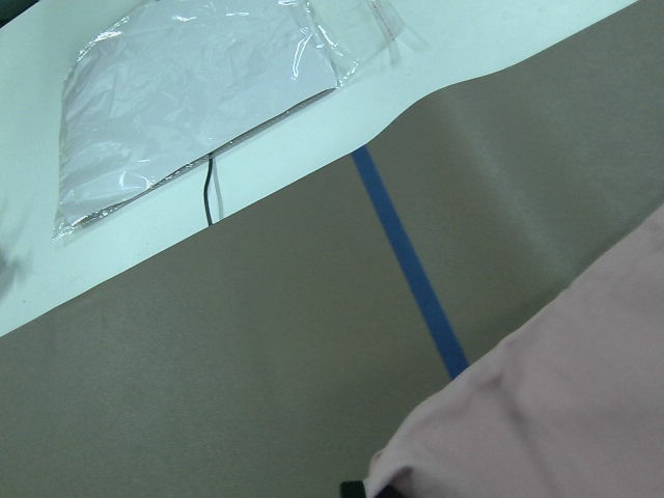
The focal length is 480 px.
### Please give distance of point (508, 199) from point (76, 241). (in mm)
Around 454 millimetres, point to point.

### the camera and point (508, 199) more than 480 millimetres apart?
no

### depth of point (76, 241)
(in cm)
Its depth is about 51.3 centimetres.

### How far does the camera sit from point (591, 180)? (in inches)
Roughly 8.8 inches.

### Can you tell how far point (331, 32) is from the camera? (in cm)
Its depth is about 48.9 centimetres.

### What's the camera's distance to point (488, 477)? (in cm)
Its depth is about 17.8 centimetres.

